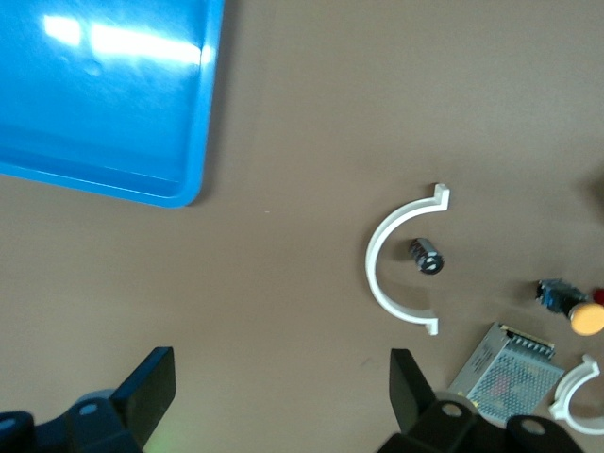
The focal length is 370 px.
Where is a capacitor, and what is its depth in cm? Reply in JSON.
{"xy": [428, 260], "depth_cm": 41.7}
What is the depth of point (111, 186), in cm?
41.1
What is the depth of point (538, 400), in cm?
50.6
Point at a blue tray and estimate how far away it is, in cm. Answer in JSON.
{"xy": [108, 79], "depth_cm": 39.8}
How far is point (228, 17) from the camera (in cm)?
37.8
